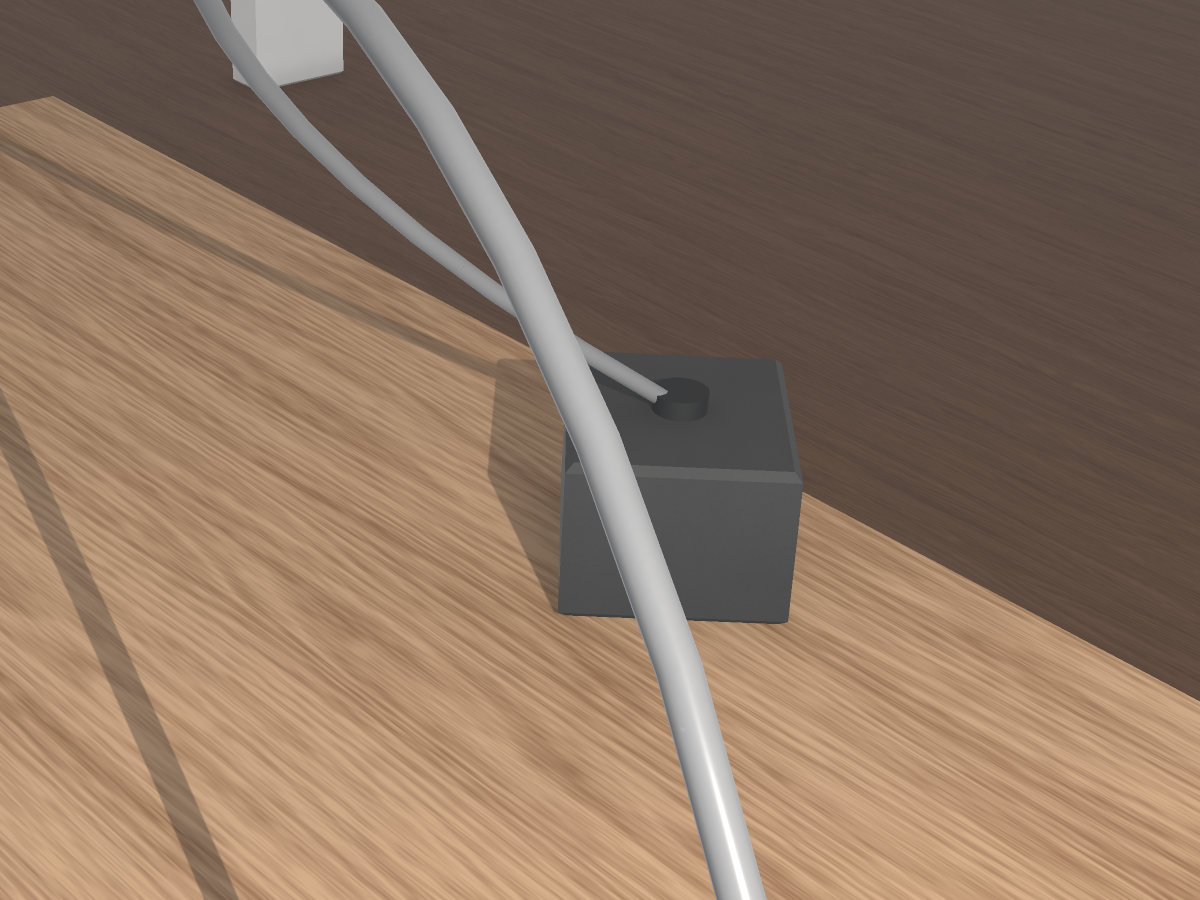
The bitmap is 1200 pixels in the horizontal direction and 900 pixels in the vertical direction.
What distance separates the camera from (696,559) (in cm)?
51.6

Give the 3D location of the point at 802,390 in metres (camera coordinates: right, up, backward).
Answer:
(0.218, 0.064, -2.322)

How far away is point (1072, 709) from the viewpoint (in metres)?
0.501

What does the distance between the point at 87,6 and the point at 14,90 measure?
0.405 meters

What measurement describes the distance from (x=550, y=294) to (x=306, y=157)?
269.7 cm

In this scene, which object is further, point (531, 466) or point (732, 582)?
point (531, 466)

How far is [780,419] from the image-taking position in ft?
1.739

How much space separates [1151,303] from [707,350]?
1.876 feet

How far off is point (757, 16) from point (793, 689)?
3120 millimetres

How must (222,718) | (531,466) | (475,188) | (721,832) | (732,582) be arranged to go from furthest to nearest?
1. (531,466)
2. (732,582)
3. (222,718)
4. (475,188)
5. (721,832)

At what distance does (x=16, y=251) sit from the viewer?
70.0 centimetres

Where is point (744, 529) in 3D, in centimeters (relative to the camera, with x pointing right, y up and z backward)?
(3.4, -1.9, -51.2)

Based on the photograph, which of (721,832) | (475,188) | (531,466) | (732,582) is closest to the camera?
(721,832)

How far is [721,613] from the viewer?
0.523 m

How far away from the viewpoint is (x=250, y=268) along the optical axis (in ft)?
2.289

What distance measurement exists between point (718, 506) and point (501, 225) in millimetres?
298

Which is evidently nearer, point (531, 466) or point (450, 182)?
point (450, 182)

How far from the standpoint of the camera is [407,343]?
65.5 cm

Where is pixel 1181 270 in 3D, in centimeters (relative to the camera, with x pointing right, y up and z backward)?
(72.0, 22.2, -267.0)

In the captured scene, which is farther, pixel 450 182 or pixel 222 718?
pixel 222 718

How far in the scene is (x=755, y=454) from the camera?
1.684 feet

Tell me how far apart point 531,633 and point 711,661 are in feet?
0.144

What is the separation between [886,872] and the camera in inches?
17.54
